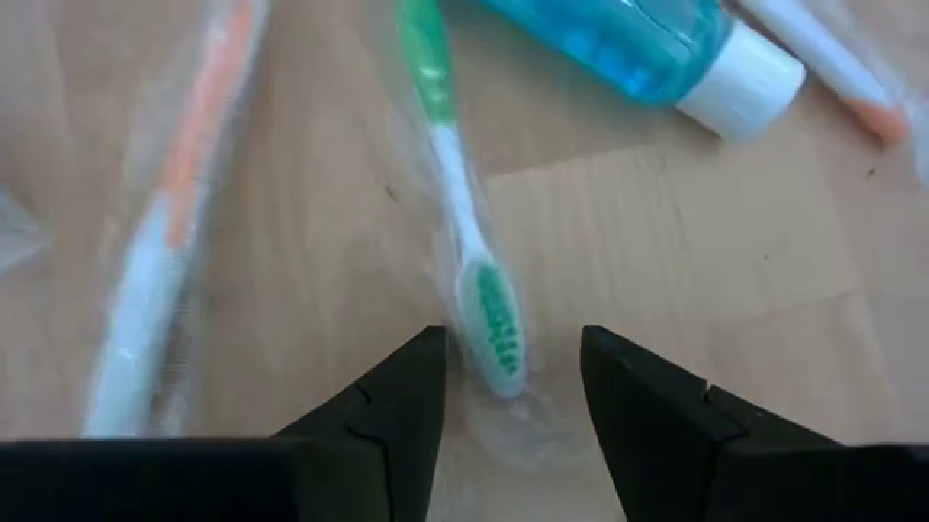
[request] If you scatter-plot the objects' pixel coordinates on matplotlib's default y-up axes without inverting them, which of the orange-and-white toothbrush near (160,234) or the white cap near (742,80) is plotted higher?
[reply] the orange-and-white toothbrush
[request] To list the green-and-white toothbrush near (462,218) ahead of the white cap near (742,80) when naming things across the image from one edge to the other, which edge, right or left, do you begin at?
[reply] left
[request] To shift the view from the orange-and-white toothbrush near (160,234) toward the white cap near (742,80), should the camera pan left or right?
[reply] right
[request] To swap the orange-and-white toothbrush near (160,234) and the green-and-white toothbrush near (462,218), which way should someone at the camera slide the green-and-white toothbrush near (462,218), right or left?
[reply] left
